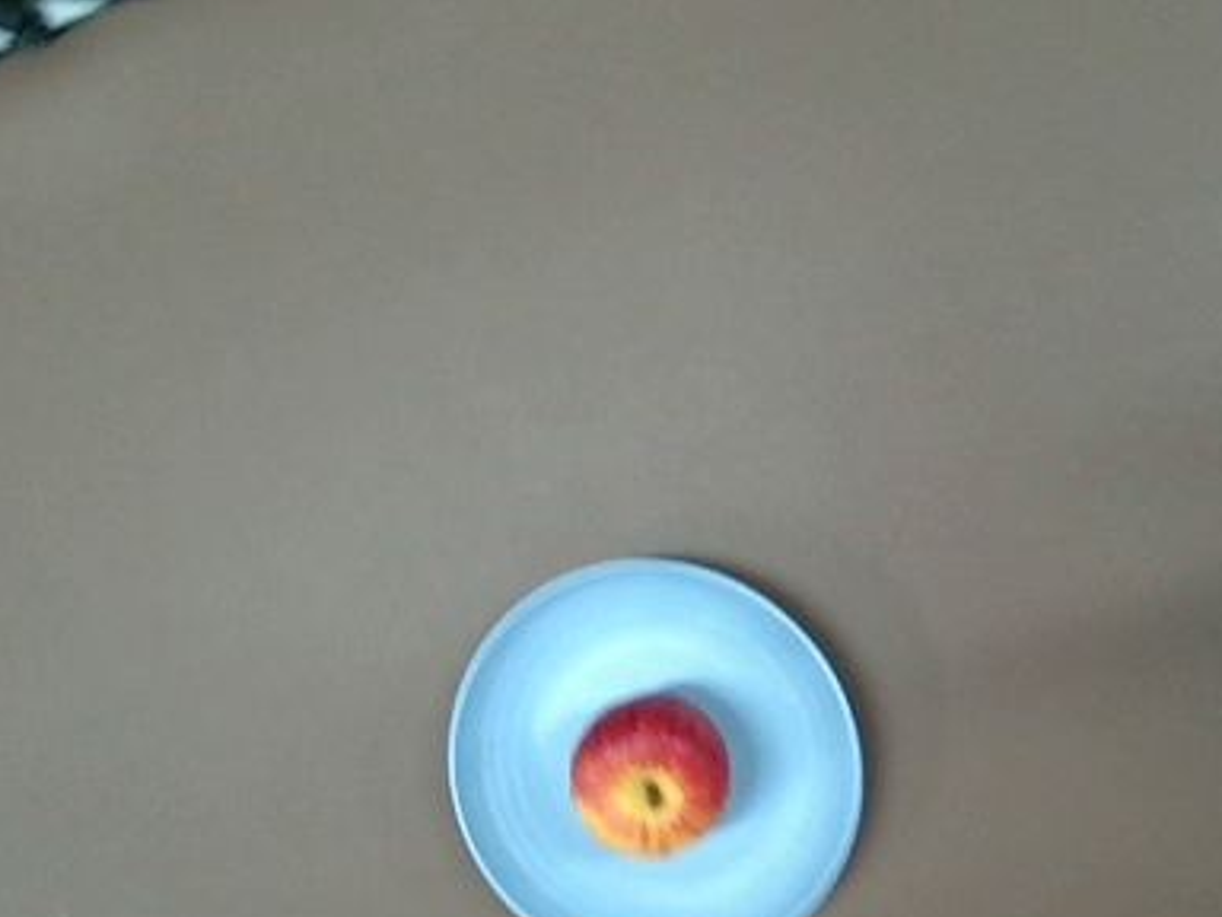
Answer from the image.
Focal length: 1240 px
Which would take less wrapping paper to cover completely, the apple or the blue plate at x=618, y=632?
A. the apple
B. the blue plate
A
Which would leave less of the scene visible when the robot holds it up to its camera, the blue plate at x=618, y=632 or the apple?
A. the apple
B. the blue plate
B
